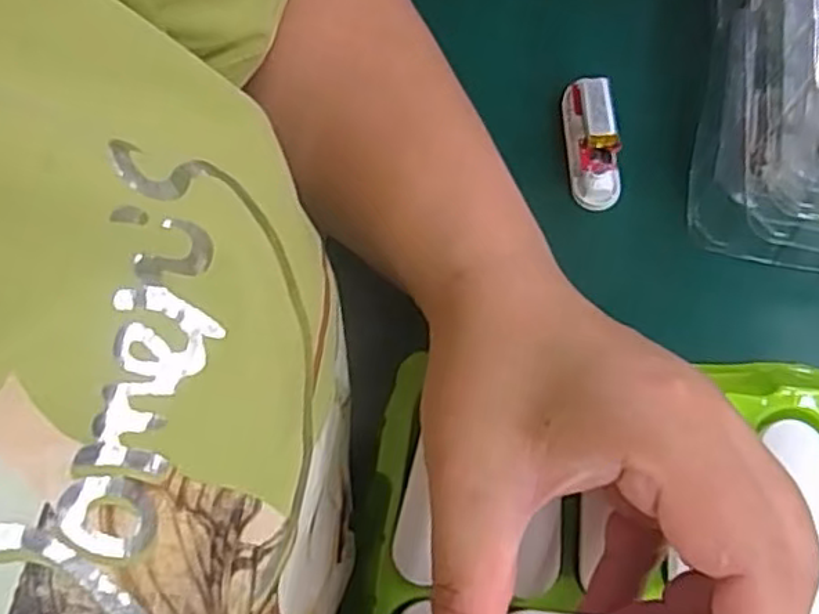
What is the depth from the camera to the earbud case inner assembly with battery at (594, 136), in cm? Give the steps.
Opposite edges: (584, 77), (600, 212)
Real size parallel to the image plane ~ 6.0 cm
Size in the image = sqrt((600 - 584)**2 + (212 - 77)**2) = 136 px
Focal length ~ 800 px
Distance from the camera = focal length * real size / size in the image = 800 * 6.0 / 136 = 35.3 cm
